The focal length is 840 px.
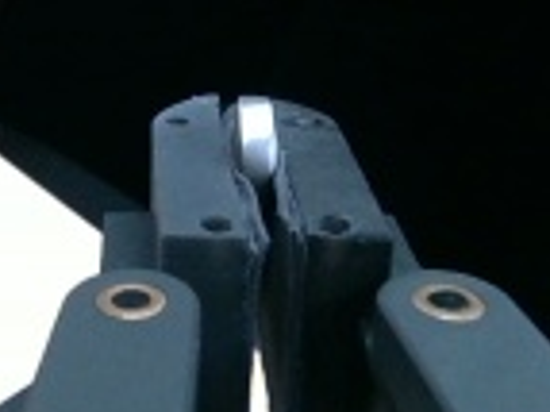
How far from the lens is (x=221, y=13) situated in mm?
1335

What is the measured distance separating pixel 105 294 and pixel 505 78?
1170mm

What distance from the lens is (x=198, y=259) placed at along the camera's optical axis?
0.271 feet

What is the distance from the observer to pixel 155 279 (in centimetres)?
7.6

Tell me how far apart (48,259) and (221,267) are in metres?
0.523

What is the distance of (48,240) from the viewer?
0.601m

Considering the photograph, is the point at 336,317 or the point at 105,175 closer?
the point at 336,317

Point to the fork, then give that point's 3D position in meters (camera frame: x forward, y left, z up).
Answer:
[255,136], at (0.104, 0.003, 0.009)

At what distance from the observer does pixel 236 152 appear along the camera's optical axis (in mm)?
103

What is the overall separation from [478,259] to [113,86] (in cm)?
66.9

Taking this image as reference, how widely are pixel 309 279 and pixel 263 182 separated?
1.9 centimetres

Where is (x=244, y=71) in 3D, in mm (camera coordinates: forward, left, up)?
(1338, 53, 218)

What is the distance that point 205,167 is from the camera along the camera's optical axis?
96 mm

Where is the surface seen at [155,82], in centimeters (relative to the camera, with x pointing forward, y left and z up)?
(141.1, 20.8, 21.2)

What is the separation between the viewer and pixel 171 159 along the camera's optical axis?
9.7cm

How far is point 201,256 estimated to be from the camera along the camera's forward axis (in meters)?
0.082
